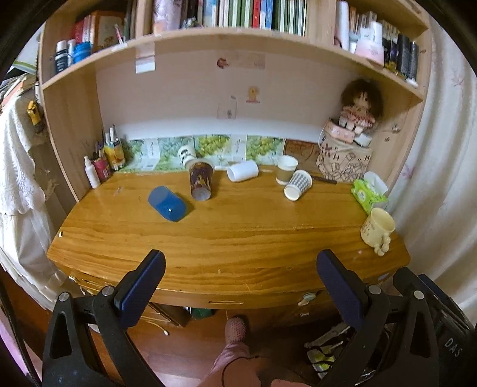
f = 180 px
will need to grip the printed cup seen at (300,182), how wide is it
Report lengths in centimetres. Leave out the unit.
5.9

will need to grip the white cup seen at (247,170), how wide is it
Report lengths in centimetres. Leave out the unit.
6.1

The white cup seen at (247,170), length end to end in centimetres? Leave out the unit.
10.7

